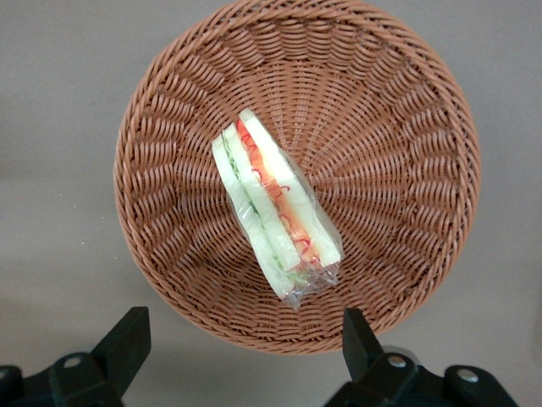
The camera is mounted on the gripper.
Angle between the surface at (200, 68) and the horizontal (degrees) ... 61
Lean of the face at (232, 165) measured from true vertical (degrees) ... 45
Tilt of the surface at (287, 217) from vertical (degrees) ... 51
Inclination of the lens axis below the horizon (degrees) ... 78
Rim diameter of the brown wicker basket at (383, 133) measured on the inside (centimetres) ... 27.6
